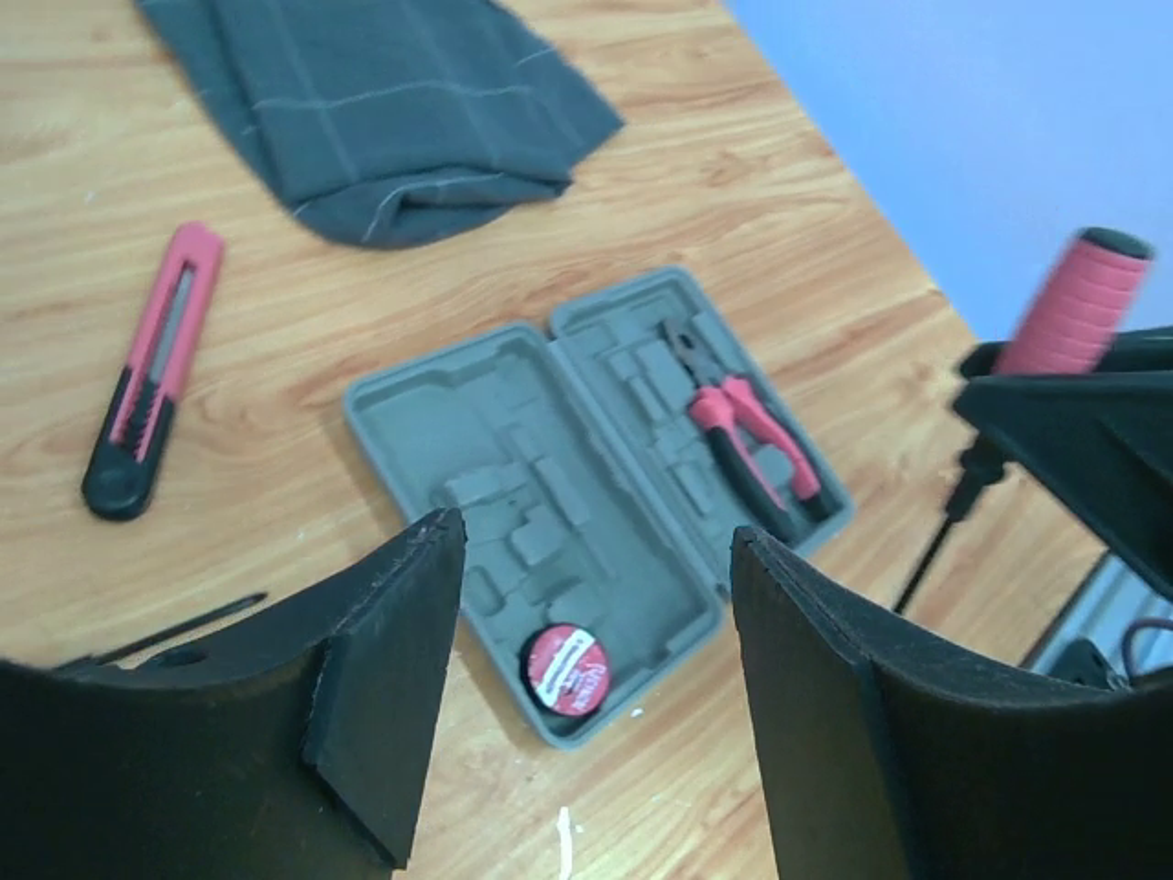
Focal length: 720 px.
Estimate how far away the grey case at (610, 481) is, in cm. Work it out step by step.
Physical size: about 20.0 cm
Opposite edges: (515, 324), (706, 638)
Apparent size = sqrt((706 - 515)^2 + (638 - 324)^2) = 368 px
Depth = focal length * physical size / apparent size = 720 * 20.0 / 368 = 39.1 cm
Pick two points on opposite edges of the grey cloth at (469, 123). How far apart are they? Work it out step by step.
Physical size: about 27.4 cm
Opposite edges: (219, 123), (620, 123)
Apparent size = 620 - 219 = 401 px
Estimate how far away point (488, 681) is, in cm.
33.8
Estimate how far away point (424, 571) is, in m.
0.12
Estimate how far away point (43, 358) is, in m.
0.32
